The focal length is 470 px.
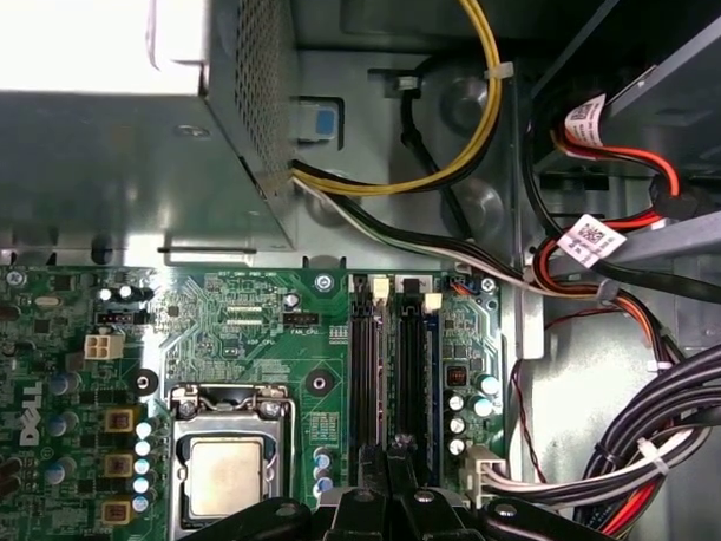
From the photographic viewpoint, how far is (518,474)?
8.20 inches

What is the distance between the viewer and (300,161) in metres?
0.20

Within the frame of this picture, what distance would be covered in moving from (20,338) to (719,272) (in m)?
0.27

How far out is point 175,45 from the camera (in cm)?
6.6

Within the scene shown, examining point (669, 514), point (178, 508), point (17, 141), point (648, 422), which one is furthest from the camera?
point (669, 514)

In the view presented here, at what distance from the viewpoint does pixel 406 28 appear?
0.696 feet

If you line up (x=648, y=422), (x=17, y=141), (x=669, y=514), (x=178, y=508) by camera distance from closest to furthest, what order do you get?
(x=17, y=141), (x=648, y=422), (x=178, y=508), (x=669, y=514)

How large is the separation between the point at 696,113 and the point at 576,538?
144 mm

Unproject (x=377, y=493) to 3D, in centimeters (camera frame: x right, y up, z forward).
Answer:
(0.4, -5.0, 10.3)

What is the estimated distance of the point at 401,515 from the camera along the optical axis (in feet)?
0.32

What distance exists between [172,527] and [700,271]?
220mm

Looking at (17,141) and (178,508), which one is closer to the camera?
(17,141)

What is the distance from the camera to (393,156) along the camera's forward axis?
0.23m

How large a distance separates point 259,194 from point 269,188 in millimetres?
15

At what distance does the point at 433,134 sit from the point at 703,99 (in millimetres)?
109

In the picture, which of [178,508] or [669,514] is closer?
[178,508]

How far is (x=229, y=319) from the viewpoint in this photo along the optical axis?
0.20 m

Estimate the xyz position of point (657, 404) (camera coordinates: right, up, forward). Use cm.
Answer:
(10.0, -4.5, 15.5)

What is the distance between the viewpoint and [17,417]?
0.19 metres

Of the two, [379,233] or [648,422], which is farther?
[379,233]

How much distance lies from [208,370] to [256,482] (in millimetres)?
51

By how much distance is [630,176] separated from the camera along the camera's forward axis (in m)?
0.22

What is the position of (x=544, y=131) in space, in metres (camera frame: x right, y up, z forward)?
(0.074, 0.056, 0.189)
